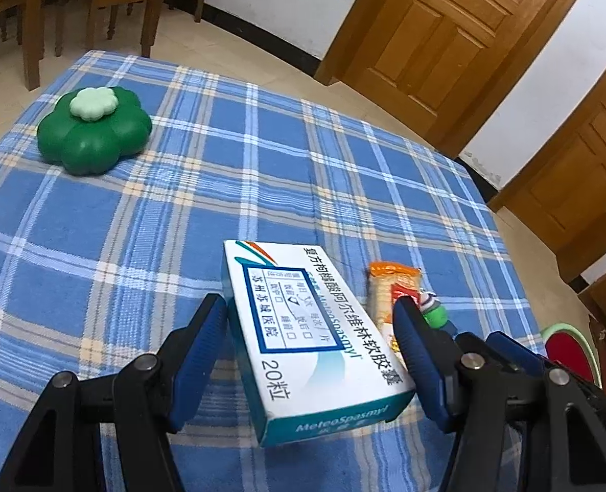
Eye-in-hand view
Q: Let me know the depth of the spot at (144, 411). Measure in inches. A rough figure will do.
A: about 2in
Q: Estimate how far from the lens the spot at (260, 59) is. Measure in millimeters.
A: about 1647mm
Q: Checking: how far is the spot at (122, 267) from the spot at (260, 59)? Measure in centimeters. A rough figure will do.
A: about 187cm
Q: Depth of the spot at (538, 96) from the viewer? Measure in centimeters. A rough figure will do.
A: about 118cm
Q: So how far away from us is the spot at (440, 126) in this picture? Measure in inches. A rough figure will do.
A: about 69in
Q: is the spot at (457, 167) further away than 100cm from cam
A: nope
